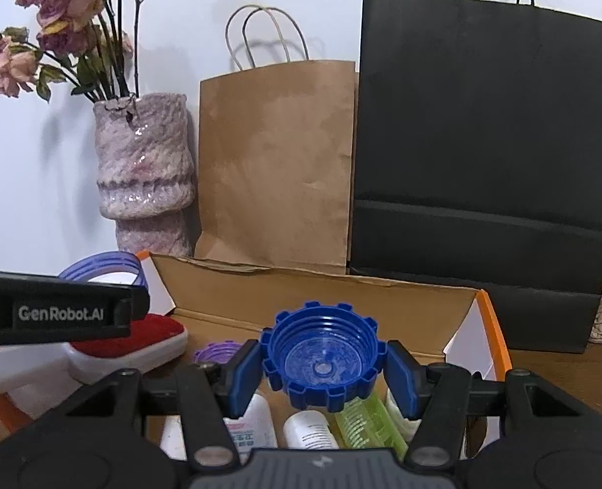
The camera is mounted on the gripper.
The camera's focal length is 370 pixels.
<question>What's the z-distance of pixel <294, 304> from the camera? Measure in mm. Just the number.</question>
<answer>333</answer>
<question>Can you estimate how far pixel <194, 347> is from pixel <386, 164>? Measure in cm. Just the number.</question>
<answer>24.0</answer>
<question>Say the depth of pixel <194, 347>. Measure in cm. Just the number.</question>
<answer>32.3</answer>
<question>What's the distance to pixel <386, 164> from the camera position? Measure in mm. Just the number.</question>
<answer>311</answer>
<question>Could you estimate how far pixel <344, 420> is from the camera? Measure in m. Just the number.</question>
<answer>0.201</answer>
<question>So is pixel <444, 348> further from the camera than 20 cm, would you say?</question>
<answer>yes</answer>
